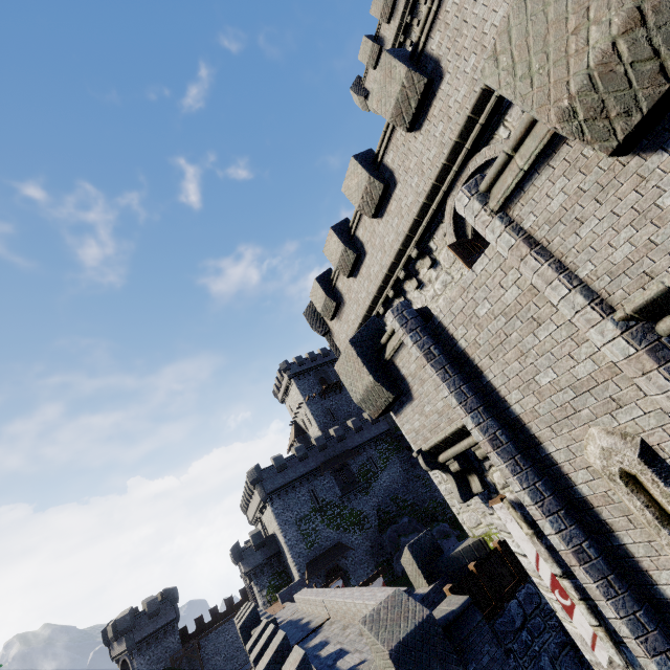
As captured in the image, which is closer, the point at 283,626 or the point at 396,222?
the point at 396,222

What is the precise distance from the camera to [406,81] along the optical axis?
29.8 ft

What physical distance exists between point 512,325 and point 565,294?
53.2 inches

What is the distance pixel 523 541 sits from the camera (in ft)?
20.9

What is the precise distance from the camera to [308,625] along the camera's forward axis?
67.4 feet

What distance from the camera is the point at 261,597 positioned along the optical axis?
3959cm

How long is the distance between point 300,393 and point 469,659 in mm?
48614

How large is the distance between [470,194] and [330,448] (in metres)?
43.8

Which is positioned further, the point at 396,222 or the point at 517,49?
the point at 396,222

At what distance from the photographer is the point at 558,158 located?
4.11m

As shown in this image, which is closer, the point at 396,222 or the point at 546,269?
the point at 546,269

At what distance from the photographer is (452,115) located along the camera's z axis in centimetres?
876

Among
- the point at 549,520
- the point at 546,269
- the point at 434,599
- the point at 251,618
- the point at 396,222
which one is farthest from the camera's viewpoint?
the point at 251,618

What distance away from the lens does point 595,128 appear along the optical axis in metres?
3.35

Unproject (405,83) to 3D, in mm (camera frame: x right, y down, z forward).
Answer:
(1926, -6864, 9133)

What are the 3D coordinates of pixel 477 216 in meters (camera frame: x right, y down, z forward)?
(2.16, -1.79, 5.06)

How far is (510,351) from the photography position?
5801mm

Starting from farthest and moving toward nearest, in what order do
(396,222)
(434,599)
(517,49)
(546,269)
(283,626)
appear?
(283,626) > (434,599) > (396,222) > (546,269) > (517,49)

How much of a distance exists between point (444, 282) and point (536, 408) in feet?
19.7

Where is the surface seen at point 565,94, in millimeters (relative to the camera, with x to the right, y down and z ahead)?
(2311, -2405, 3354)

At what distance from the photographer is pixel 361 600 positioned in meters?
14.2

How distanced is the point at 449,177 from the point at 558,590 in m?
9.65

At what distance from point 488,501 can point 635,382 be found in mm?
4368
